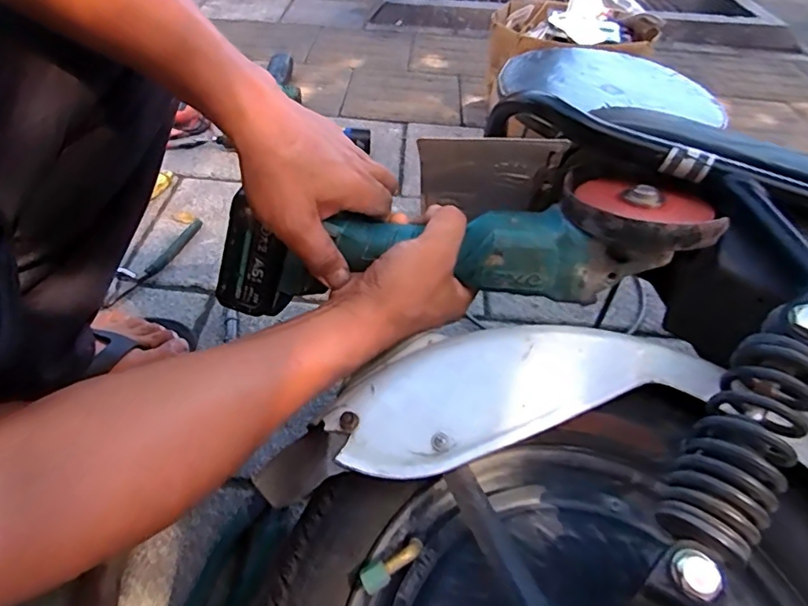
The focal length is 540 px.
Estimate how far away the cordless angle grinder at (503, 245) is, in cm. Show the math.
Edge pixels: (222, 249), (726, 229)
Real span ~ 39.0 cm
Span in the image = sqrt((726 - 222)**2 + (249 - 229)**2) = 504 px
Depth = focal length * real span / span in the image = 540 * 39.0 / 504 = 41.8 cm
